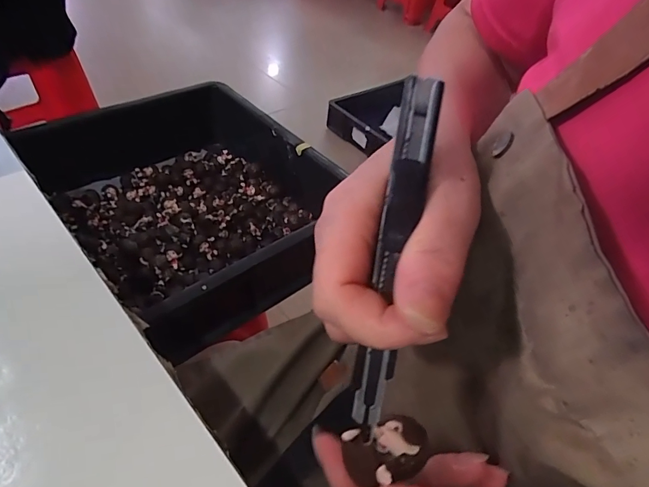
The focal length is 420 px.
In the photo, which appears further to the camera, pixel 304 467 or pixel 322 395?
pixel 322 395

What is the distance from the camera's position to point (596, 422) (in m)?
0.149

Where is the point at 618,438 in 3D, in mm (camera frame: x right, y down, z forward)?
(100, 66, 144)

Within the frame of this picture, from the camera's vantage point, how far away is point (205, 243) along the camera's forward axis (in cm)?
60.5

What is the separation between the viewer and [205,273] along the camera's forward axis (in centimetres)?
58.1

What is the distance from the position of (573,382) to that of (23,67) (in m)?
1.394

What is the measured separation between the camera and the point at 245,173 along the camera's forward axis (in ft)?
2.467

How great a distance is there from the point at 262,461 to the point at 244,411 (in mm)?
41

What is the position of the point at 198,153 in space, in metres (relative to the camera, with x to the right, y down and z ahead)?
(-0.233, -0.166, 0.786)

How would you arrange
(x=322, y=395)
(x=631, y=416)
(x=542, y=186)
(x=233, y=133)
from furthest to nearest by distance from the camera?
(x=233, y=133), (x=322, y=395), (x=542, y=186), (x=631, y=416)

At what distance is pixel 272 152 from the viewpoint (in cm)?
92.0

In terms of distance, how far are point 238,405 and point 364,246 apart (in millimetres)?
267

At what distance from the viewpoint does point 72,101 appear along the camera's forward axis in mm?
1286

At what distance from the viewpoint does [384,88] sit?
1749 mm

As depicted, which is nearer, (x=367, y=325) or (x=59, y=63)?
(x=367, y=325)

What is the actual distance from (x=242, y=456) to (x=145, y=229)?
1.341 ft

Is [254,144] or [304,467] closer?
[304,467]

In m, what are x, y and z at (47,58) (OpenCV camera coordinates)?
(-0.718, -0.478, 1.098)

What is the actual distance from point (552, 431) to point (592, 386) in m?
0.036

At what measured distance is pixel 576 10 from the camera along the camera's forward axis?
0.625ft

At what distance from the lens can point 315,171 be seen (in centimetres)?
67.7

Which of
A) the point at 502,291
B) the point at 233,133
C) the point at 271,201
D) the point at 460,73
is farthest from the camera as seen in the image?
the point at 233,133

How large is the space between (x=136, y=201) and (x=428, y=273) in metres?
0.633
